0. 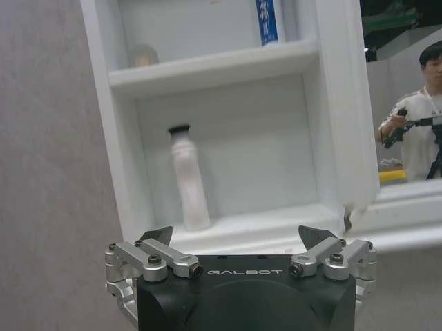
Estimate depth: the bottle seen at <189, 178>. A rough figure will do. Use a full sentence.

Seen from the camera, the bottle seen at <189, 178> lies at a depth of 14 inches.

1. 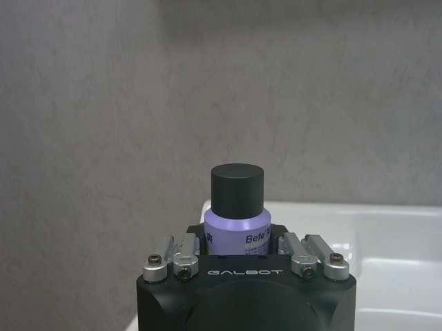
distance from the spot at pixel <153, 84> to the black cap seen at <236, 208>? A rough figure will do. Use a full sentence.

In the real scene, the spot at pixel <153, 84> and the black cap seen at <236, 208> are separated by 11 inches, point to point.

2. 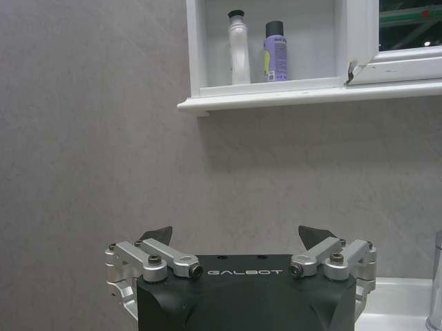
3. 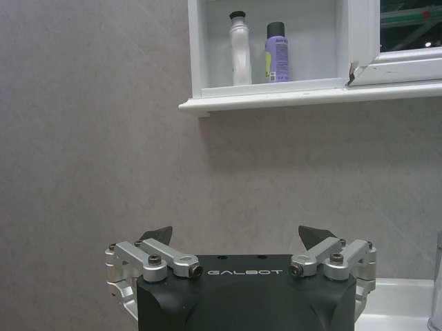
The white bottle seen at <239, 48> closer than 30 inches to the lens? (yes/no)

yes

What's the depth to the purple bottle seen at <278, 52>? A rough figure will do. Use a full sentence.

Looking through the camera, the purple bottle seen at <278, 52> is about 19 inches away.

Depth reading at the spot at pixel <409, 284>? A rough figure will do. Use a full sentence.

From where the picture was taken, the spot at pixel <409, 284> is about 21 inches away.

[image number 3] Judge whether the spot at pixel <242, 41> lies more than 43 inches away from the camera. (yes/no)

no

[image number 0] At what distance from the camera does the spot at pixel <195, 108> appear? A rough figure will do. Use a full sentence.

From the lens, the spot at pixel <195, 108> is about 17 inches away.

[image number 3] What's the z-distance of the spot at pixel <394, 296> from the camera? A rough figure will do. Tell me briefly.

The depth of the spot at pixel <394, 296> is 21 inches.

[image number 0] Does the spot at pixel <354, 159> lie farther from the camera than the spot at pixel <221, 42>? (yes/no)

no

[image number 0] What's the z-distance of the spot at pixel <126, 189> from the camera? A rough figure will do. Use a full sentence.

The spot at pixel <126, 189> is at a depth of 13 inches.

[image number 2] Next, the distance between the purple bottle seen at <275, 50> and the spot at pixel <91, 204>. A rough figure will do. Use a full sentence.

The direct distance between the purple bottle seen at <275, 50> and the spot at pixel <91, 204> works out to 21 inches.

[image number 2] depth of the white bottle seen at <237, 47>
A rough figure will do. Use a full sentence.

The white bottle seen at <237, 47> lies at roughly 20 inches from the camera.

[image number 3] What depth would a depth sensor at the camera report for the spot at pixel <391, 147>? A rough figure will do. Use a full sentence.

The image puts the spot at pixel <391, 147> at a depth of 21 inches.

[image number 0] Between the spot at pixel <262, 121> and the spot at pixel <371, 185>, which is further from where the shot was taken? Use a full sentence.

From the camera's viewpoint, the farther of the spot at pixel <371, 185> and the spot at pixel <262, 121> is the spot at pixel <262, 121>.

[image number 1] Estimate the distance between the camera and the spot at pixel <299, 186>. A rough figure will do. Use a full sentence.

The distance between the lens and the spot at pixel <299, 186> is 15 inches.

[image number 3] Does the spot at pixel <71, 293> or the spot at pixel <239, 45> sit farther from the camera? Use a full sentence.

Comparing the spot at pixel <71, 293> with the spot at pixel <239, 45>, the object at greater depth is the spot at pixel <71, 293>.

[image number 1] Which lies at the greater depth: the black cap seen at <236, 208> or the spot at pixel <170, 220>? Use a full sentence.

Of the two, the black cap seen at <236, 208> and the spot at pixel <170, 220>, the farther is the spot at pixel <170, 220>.

